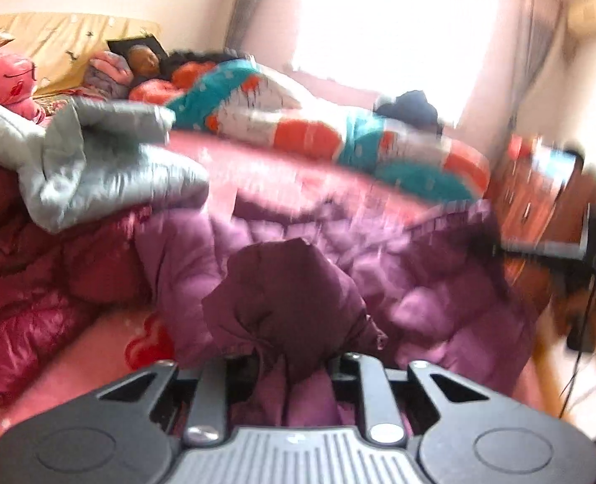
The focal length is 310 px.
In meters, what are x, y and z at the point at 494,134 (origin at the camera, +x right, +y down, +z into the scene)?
(1.439, -0.820, 1.886)

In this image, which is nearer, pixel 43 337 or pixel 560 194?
pixel 43 337

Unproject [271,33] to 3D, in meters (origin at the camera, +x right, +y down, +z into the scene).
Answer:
(-0.209, -1.680, 2.103)

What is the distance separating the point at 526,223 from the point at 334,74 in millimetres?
1680

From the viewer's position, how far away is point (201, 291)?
9.81 inches

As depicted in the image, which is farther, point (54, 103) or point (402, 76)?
point (402, 76)

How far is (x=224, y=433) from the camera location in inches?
2.33

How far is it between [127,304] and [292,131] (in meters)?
0.785

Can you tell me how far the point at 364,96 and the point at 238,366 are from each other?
233.7 centimetres

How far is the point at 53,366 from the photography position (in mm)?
185

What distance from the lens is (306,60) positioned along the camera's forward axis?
7.031ft

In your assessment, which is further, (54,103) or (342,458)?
(54,103)

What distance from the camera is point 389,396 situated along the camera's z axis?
0.074m

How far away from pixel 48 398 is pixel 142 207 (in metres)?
0.211

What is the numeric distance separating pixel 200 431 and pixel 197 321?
0.176 metres

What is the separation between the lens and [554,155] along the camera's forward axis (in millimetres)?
1198

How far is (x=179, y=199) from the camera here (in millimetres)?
374

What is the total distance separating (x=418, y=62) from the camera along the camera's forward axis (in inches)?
75.17

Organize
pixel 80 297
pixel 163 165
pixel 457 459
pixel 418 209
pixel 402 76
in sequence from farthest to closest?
pixel 402 76 → pixel 418 209 → pixel 163 165 → pixel 80 297 → pixel 457 459

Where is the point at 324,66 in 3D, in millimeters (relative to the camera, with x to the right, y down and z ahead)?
(199, -1345, 2128)

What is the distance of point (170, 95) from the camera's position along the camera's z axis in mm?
957

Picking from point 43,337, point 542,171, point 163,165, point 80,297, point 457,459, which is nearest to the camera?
point 457,459

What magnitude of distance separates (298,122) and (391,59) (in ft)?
5.192
